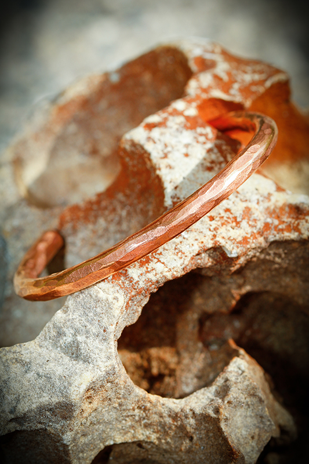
max dimension of the copper bracelet at (x=151, y=230)	6.3cm.
the copper bracelet at (x=151, y=230) depth from viewpoint	9.3cm.
